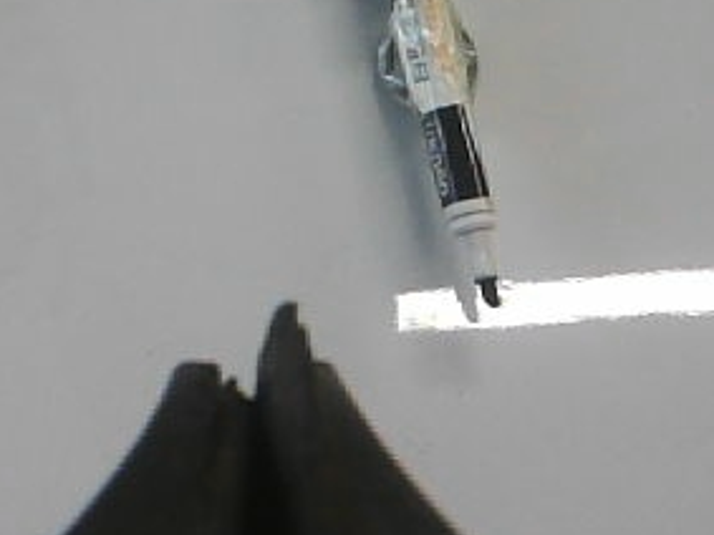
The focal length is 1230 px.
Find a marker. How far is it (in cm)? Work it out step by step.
Location: (427, 54)
Edges: (395, 91), (473, 81)
Span in pixels = √((473 - 395)² + (91 - 81)²) = 79 px
True span ≈ 2.5 cm
Distance = focal length · true span / span in pixels = 1230 · 2.5 / 79 = 38.9 cm
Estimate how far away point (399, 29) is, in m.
0.368
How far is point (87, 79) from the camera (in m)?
0.394
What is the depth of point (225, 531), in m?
0.095
